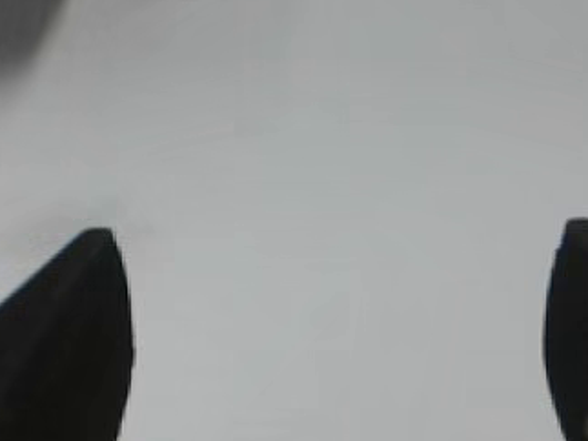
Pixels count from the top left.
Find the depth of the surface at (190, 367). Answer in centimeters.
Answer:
34.8 cm.
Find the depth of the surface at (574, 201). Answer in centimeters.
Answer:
36.3 cm.
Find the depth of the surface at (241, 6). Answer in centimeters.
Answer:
43.5 cm.
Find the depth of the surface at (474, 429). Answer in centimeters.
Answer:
32.5 cm.
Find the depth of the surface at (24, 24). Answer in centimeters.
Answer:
44.3 cm.
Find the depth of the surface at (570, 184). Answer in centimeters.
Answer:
36.7 cm.
